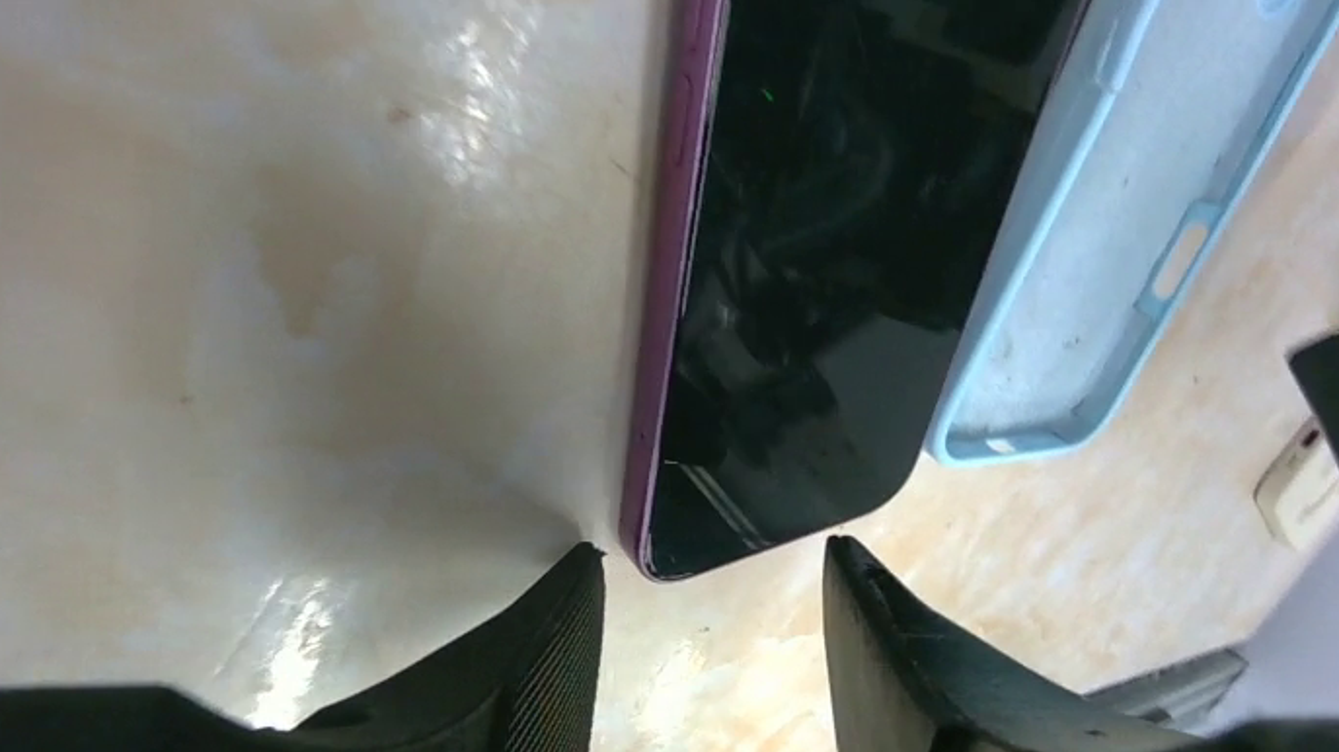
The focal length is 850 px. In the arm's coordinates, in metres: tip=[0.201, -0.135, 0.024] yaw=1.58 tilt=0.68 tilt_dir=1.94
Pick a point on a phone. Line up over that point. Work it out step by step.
Phone: at (856, 86)
Spot straight below the gripper: (694, 535)
Gap right in the image ≈ 0.026 m
Gap up in the image ≈ 0.075 m
Image right, in the arm's axes = (cos(yaw), sin(yaw)) = (cos(1.58), sin(1.58)) = (-0.009, 1.000)
Image up, in the arm's axes = (-sin(yaw), cos(yaw)) = (-1.000, -0.009)
Move = gap right × image right + gap up × image up = 0.026 × (-0.009, 1.000) + 0.075 × (-1.000, -0.009) = (-0.075, 0.025) m
Target = tip + move = (0.201, -0.135) + (-0.075, 0.025) = (0.126, -0.110) m
Distance to move = √((-0.075)² + 0.025²) = 0.079 m
Lined up before the move (within 0.02 m)? 0.079 ≥ 0.02, so no
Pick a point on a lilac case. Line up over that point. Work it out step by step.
Lilac case: at (700, 24)
Spot straight below the gripper: (694, 535)
Gap right in the image ≈ 0.001 m
Gap up in the image ≈ 0.085 m
Image right, in the arm's axes = (cos(yaw), sin(yaw)) = (cos(1.58), sin(1.58)) = (-0.009, 1.000)
Image up, in the arm's axes = (-sin(yaw), cos(yaw)) = (-1.000, -0.009)
Move = gap right × image right + gap up × image up = 0.001 × (-0.009, 1.000) + 0.085 × (-1.000, -0.009) = (-0.085, 0.000) m
Target = tip + move = (0.201, -0.135) + (-0.085, 0.000) = (0.116, -0.135) m
Distance to move = √((-0.085)² + 0.000²) = 0.085 m
Lined up before the move (within 0.02 m)? 0.085 ≥ 0.02, so no
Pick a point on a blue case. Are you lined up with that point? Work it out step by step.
Blue case: at (1193, 49)
Spot straight below the gripper: (694, 535)
Gap right in the image ≈ 0.126 m
Gap up in the image ≈ 0.068 m
Image right, in the arm's axes = (cos(yaw), sin(yaw)) = (cos(1.58), sin(1.58)) = (-0.009, 1.000)
Image up, in the arm's axes = (-sin(yaw), cos(yaw)) = (-1.000, -0.009)
Move = gap right × image right + gap up × image up = 0.126 × (-0.009, 1.000) + 0.068 × (-1.000, -0.009) = (-0.069, 0.125) m
Target = tip + move = (0.201, -0.135) + (-0.069, 0.125) = (0.132, -0.010) m
Distance to move = √((-0.069)² + 0.125²) = 0.143 m
Lined up (within 0.02 m)? 0.143 ≥ 0.02, so no
